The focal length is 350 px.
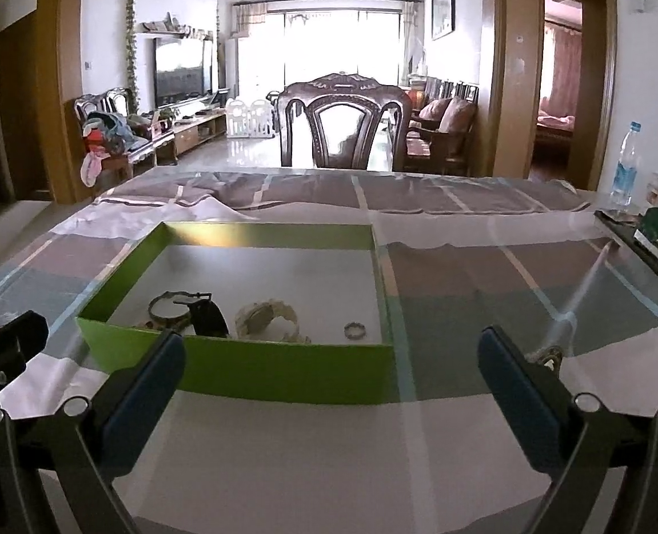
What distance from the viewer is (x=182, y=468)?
225 mm

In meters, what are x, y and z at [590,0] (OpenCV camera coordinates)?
(2.367, -2.290, 1.769)

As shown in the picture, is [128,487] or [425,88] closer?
[128,487]

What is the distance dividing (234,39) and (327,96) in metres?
5.282

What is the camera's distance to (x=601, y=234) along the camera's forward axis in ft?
1.798

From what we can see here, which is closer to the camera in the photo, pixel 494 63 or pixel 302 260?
pixel 302 260

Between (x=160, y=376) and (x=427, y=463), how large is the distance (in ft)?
0.739

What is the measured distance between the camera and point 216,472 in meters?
0.227

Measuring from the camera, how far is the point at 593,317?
0.361m

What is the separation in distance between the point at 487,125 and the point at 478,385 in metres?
2.263

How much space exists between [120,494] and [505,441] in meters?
0.309

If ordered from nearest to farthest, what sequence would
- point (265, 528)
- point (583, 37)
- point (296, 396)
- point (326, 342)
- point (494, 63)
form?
point (265, 528)
point (296, 396)
point (326, 342)
point (494, 63)
point (583, 37)

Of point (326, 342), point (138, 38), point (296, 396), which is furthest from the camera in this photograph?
point (138, 38)

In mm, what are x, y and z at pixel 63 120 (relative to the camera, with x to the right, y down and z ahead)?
(-2443, -1248, 2318)

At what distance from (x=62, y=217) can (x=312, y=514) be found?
333.1 cm

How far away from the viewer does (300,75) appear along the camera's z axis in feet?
16.972

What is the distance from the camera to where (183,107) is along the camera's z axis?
408.8cm

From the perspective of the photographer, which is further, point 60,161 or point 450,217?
point 60,161

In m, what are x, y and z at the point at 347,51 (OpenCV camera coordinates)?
(0.290, -3.466, 4.912)

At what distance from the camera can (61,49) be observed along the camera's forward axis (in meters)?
1.996

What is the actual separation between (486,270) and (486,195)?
316mm

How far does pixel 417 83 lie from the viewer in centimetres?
433.3

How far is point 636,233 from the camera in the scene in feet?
1.504
